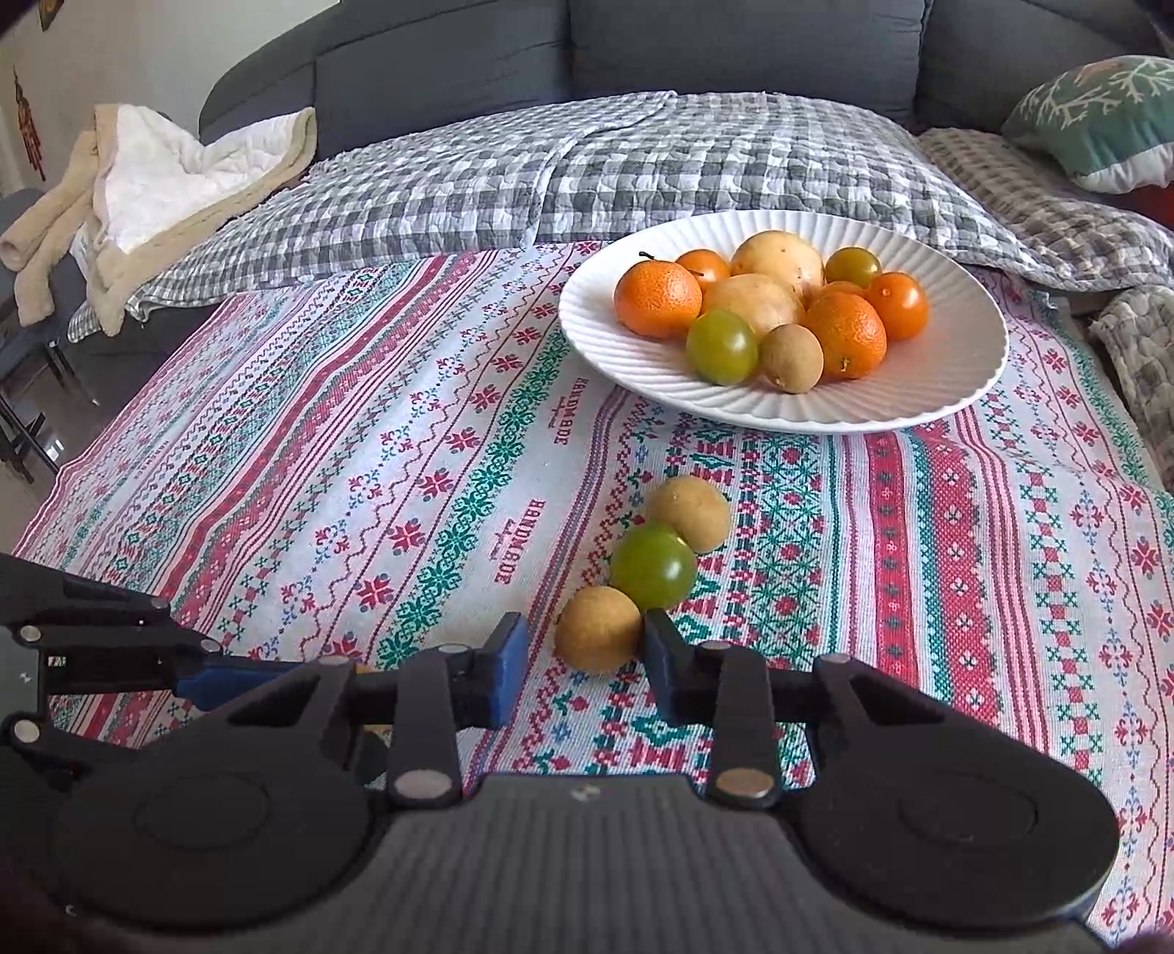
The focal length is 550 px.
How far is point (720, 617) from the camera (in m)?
0.168
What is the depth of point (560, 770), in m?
0.142
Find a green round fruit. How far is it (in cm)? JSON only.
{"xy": [858, 266], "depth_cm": 23.1}
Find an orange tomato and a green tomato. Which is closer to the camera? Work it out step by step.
Orange tomato: at (899, 299), depth ≈ 19.7 cm
Green tomato: at (654, 564), depth ≈ 16.3 cm
Compare the depths: 16.3 < 19.7
Closer to the camera: green tomato
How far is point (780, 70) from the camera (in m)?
0.563
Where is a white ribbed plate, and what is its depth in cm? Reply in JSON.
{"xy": [931, 376], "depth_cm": 18.5}
